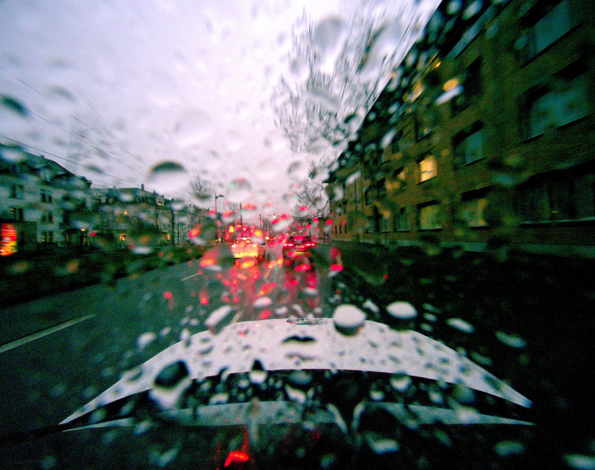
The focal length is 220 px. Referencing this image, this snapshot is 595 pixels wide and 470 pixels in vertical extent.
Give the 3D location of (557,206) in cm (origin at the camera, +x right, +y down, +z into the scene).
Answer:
(1210, -127, 1051)

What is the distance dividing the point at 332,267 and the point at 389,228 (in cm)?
1317

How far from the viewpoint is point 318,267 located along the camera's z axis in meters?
11.3

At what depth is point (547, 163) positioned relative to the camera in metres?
8.62

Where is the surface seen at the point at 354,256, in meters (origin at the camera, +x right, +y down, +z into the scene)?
(3.18, 1.35, 13.49)

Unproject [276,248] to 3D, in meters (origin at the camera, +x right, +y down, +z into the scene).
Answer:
(-1.25, 0.74, 11.33)

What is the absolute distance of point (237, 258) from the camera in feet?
42.3

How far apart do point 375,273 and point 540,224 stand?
7.80m

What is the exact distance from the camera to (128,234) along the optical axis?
2469 inches

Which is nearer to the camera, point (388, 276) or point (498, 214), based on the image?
point (388, 276)

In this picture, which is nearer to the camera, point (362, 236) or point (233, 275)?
point (233, 275)

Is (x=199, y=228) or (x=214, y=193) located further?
(x=214, y=193)

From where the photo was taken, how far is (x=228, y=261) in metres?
12.8

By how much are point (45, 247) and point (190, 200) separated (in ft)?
118

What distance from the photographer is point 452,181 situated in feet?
44.4

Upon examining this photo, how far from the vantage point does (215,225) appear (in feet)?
222

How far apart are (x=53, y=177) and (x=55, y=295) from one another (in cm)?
4988

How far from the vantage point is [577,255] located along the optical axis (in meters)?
7.81

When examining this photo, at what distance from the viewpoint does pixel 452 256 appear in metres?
11.1

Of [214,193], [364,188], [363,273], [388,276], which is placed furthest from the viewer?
[364,188]

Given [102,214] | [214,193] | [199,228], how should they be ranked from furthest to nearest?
[102,214]
[214,193]
[199,228]

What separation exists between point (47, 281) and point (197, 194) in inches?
580

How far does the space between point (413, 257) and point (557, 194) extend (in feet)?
23.2
